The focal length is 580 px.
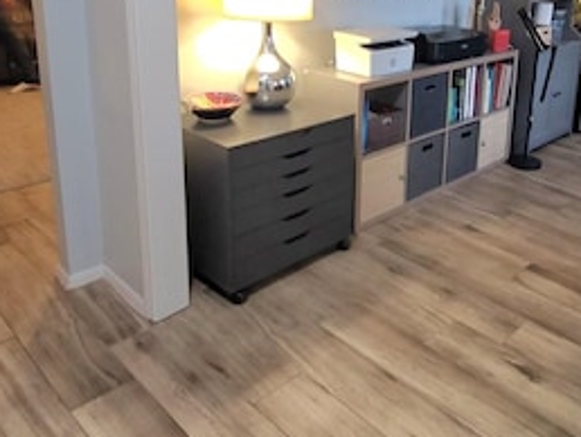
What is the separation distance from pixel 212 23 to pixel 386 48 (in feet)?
2.51

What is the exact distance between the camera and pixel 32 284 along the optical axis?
243 cm

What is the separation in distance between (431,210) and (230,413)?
1.49 m

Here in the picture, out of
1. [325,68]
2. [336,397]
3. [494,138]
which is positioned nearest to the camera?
[336,397]

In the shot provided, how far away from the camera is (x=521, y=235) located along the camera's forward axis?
262 centimetres

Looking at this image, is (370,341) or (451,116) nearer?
(370,341)

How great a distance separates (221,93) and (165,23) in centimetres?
69

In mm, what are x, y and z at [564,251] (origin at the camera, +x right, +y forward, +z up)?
(1216, 2480, -140)

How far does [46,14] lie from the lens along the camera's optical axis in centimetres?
193

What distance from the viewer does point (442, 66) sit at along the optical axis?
2777 mm

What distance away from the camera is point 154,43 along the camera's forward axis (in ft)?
5.84

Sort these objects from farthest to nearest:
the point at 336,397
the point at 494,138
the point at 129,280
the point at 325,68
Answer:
the point at 494,138 → the point at 325,68 → the point at 129,280 → the point at 336,397

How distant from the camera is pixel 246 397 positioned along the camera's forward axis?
1860 mm

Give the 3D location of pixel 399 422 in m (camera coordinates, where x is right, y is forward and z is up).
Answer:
(0.32, 1.74, -0.54)

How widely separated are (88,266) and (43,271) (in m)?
0.22

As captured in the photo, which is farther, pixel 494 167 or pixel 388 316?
pixel 494 167

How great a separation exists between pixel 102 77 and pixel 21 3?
394 centimetres

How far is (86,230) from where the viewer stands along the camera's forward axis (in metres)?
2.34

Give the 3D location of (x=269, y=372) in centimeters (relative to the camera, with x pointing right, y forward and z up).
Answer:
(-4, 194, -44)

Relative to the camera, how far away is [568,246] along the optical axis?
2512 millimetres

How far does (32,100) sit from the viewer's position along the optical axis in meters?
4.66

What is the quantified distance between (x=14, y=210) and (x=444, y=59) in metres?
2.20

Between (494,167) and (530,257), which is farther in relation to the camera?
(494,167)
